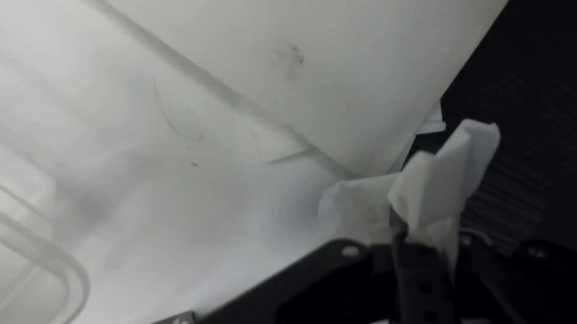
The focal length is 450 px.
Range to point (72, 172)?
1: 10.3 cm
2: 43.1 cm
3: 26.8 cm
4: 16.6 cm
3: 26.8 cm
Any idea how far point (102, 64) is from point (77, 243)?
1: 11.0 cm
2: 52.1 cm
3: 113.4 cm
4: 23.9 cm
1: 11.0 cm
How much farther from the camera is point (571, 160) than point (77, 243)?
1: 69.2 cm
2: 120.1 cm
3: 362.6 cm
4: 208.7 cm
2: 120.1 cm
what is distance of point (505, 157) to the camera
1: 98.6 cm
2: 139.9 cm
2: 139.9 cm
